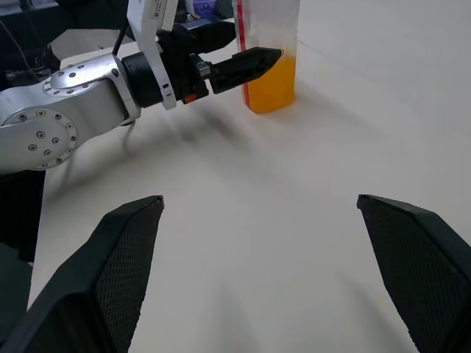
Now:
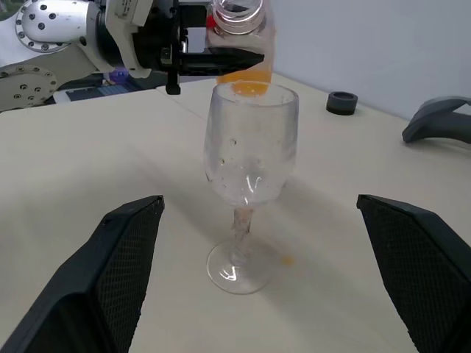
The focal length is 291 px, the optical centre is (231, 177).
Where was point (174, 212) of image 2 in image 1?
[286, 183]
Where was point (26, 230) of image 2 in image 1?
[107, 197]
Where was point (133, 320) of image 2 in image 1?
on the gripper
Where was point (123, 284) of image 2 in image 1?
on the gripper
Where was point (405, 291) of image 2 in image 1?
on the gripper
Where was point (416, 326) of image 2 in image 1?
on the gripper
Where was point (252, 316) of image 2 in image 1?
out of view
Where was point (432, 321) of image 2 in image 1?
on the gripper
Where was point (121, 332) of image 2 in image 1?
on the gripper
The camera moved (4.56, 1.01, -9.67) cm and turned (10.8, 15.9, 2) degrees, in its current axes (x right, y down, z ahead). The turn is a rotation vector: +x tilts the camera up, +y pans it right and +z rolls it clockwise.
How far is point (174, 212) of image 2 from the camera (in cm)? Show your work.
Same point in image 1: (286, 183)
Lens distortion: small
With the camera's turn undone = (286, 183) rotated by (-10.8, -15.9, -2) degrees = (206, 238)
Disparity in x = 206 - 174 = 32 px
Pixels from centre = 206 - 231 = -25 px
Depth = (focal length × move right - pixels from centre × move ahead) / disparity = (291 × 4.56 - (-25) × (-9.67)) / 32 = (1326.96 - 241.75) / 32 = 1085.21 / 32 = 33.9 cm
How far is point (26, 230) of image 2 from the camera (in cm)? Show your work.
Same point in image 1: (107, 197)
Lens distortion: small
With the camera's turn undone = (107, 197) rotated by (-10.8, -15.9, -2) degrees = (-10, 270)
Disparity in y = 270 - 230 = 40 px
Pixels from centre = 270 - 177 = 93 px
Depth = (focal length × move down - pixels from centre × move ahead) / disparity = (291 × 1.01 - 93 × (-9.67)) / 40 = (293.91 - (-899.31)) / 40 = 1193.22 / 40 = 29.8 cm
